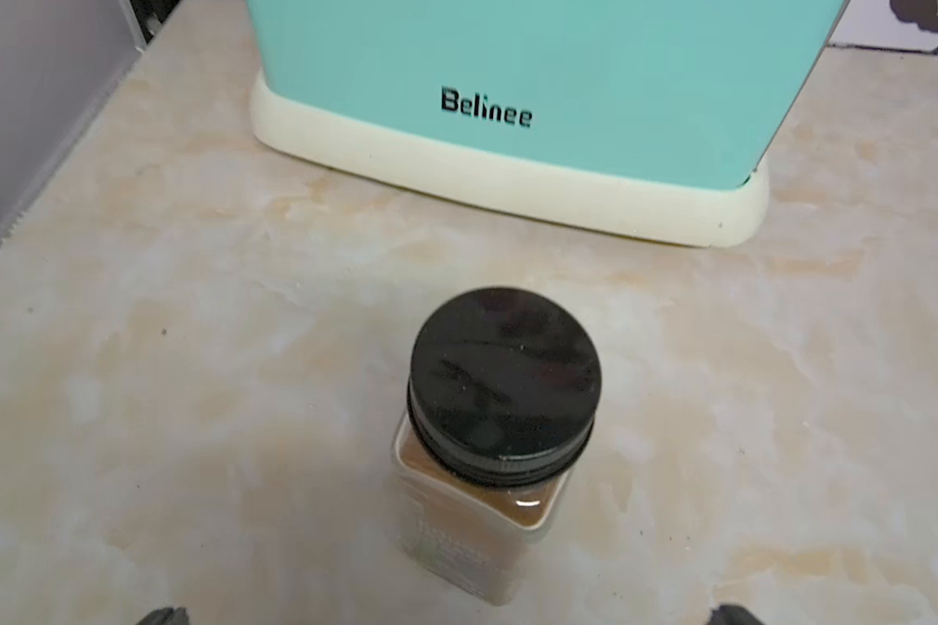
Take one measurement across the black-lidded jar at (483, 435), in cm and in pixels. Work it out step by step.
True size ≈ 3.6 cm
Edge pixels: (407, 402), (569, 472)
Size in pixels = √((569 - 407)² + (472 - 402)²) = 176 px
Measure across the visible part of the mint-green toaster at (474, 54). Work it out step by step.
True size ≈ 23.4 cm
Edge pixels: (260, 54), (817, 54)
Size in pixels = 817 - 260 = 557 px
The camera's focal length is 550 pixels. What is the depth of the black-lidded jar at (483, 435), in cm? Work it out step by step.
Distance = focal length × true size / size in pixels = 550 × 3.6 / 176 = 11.2 cm
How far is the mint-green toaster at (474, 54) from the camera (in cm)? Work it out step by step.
Distance = focal length × true size / size in pixels = 550 × 23.4 / 557 = 23.1 cm
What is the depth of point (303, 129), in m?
0.280
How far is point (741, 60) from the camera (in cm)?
20.5
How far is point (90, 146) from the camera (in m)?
0.311
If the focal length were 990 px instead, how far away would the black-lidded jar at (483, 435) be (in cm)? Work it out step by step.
Distance = focal length × true size / size in pixels = 990 × 3.6 / 176 = 20.2 cm
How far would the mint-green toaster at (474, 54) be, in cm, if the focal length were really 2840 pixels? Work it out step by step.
Distance = focal length × true size / size in pixels = 2840 × 23.4 / 557 = 119.3 cm
